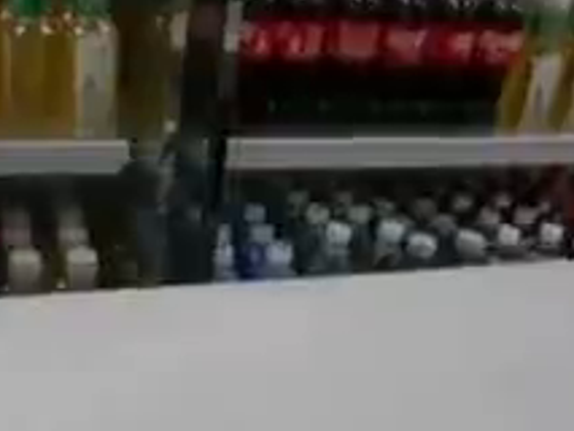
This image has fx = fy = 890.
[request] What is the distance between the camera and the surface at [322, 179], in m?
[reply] 1.394 m
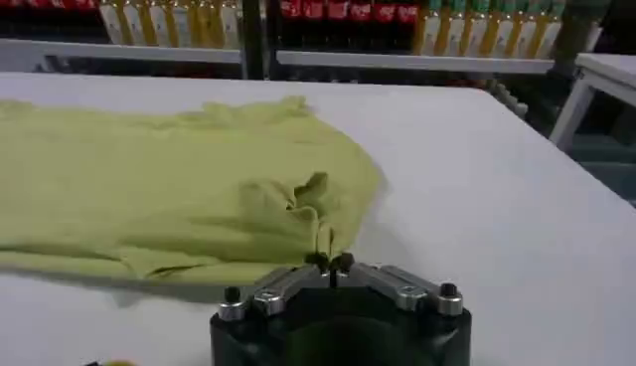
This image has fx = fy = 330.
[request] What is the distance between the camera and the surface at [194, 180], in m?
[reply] 0.325 m
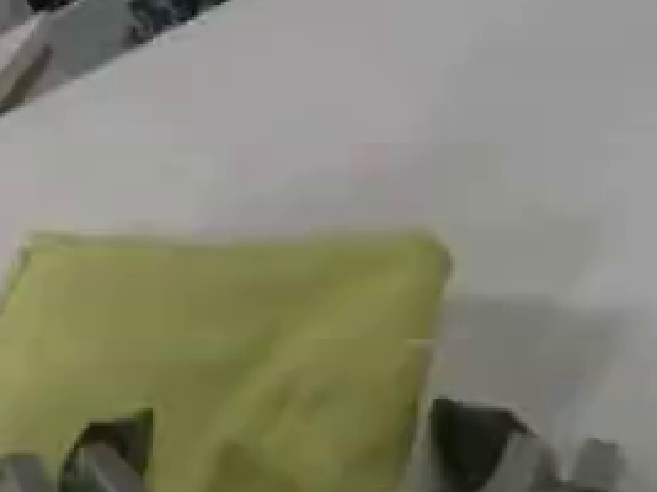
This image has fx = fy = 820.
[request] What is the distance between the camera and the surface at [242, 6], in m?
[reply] 0.586 m
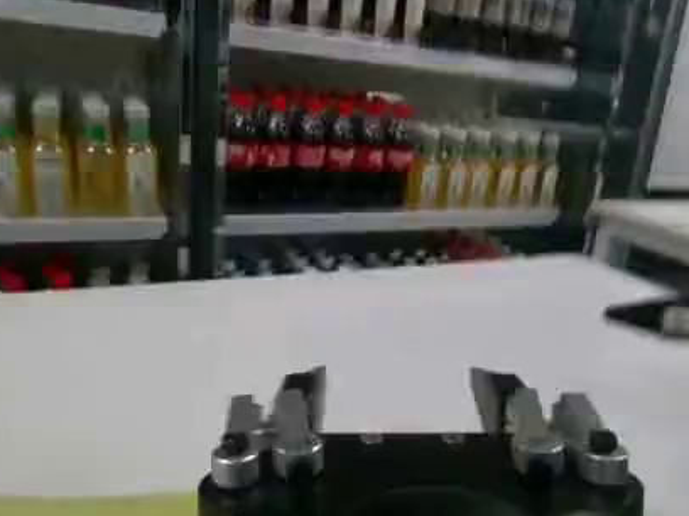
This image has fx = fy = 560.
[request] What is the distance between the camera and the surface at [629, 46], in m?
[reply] 1.290 m
